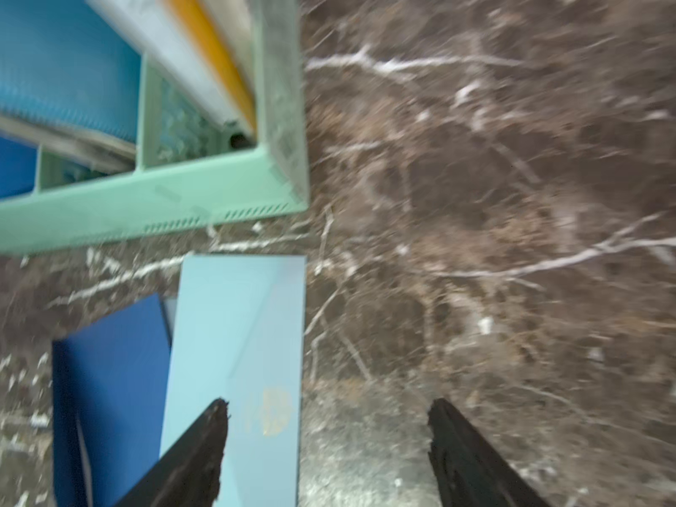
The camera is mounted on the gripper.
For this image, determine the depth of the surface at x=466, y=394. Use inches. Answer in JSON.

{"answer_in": 7.9}

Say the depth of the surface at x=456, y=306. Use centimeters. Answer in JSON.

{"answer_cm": 21.2}

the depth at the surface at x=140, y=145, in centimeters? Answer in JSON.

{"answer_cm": 17.0}

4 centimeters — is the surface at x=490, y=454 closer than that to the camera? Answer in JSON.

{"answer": false}

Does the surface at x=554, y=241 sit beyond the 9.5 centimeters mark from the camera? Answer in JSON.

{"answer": true}

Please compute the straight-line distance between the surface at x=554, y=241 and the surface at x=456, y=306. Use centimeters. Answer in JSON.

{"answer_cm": 8.1}

